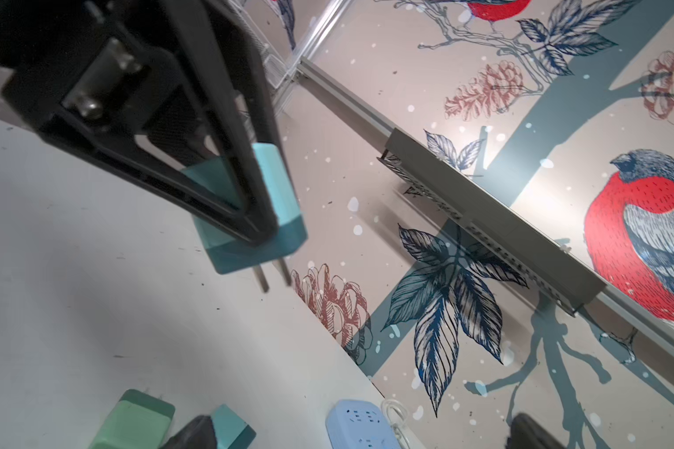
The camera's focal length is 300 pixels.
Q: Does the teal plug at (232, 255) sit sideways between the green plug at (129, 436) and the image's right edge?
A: yes
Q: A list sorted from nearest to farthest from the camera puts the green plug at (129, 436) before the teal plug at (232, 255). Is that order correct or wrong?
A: wrong
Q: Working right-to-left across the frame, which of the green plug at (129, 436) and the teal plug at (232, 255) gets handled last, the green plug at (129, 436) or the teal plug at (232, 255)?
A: the green plug
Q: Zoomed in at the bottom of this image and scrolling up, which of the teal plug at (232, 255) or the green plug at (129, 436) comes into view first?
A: the green plug
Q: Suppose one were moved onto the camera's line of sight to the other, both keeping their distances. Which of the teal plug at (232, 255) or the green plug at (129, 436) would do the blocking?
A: the teal plug
